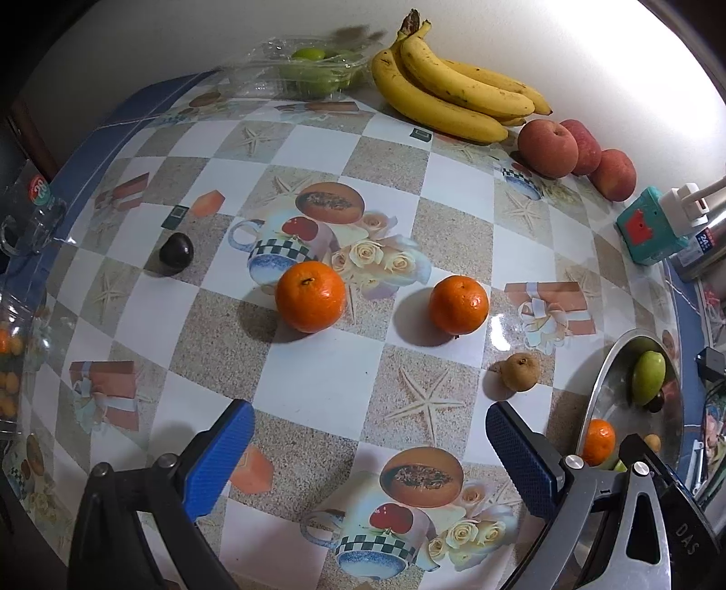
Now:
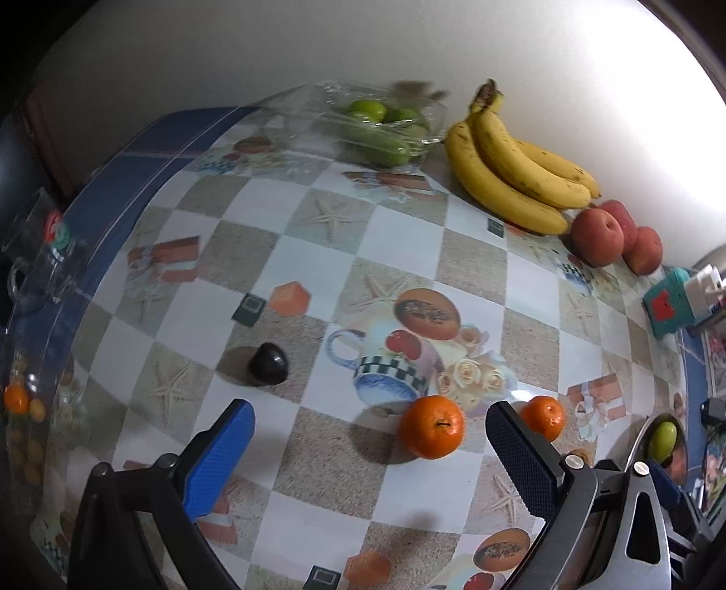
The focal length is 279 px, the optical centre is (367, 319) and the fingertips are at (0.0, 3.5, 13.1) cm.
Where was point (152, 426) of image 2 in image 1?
[92, 326]
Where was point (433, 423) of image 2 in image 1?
[298, 281]
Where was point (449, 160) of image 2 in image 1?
[376, 84]
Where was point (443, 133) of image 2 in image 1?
[367, 59]
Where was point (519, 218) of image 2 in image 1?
[448, 126]
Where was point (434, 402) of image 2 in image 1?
[305, 265]
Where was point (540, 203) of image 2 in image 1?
[470, 111]
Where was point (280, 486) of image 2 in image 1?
[174, 366]
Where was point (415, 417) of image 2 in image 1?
[283, 277]
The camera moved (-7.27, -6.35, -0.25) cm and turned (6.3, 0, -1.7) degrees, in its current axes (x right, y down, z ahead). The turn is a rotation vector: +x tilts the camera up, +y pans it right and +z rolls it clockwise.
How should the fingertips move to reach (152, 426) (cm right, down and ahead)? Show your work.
In image 1: (92, 326)
Lens distortion: too large to triangulate
Depth ≈ 14.9 cm
Right of the camera ≈ -15.9 cm
Down from the camera ≈ 7.8 cm
From the fingertips = (right, down, depth) - fingertips = (-15.9, 7.8, 14.9) - (0.0, 3.5, 13.1) = (-15.9, 4.3, 1.8) cm
If I closed now, would that point be between the fingertips? no
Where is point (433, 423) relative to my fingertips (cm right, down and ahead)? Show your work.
In image 1: (298, 281)
Lens distortion: small
Corrected for the turn = (298, 281) rotated by (-6.3, 0, 1.7) degrees = (299, 310)
Shift in x = 299 - 433 = -134 px
Pixels from centre = 299 - 367 = -68 px
Depth = (focal length × move right - pixels from centre × move ahead) / shift = (279 × (-7.27) - (-68) × (-0.25)) / (-134) = (-2028.33 - 17) / (-134) = -2045.33 / (-134) = 15.3 cm
Right of the camera ≈ 3.8 cm
Down from the camera ≈ 6.1 cm
From the fingertips = (right, down, depth) - fingertips = (3.8, 6.1, 15.3) - (0.0, 3.5, 13.1) = (3.8, 2.6, 2.2) cm
If I closed now, would that point be between the fingertips? no
